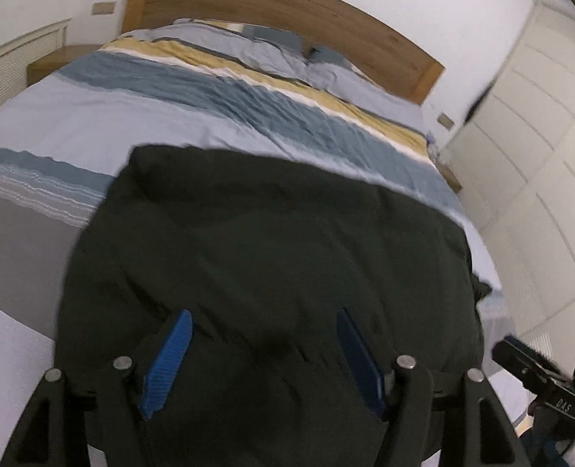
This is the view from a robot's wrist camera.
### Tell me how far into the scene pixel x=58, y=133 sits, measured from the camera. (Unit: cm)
Around 33.5 centimetres

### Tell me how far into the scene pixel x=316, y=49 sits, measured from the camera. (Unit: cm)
Around 112.1 centimetres

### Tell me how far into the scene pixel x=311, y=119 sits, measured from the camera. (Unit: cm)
Around 75.6 centimetres

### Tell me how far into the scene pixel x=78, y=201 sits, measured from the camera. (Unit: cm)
Around 29.0 centimetres

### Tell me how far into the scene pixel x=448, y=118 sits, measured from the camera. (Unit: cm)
Around 150.7 centimetres

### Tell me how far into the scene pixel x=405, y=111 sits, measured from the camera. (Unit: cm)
Around 116.8 centimetres

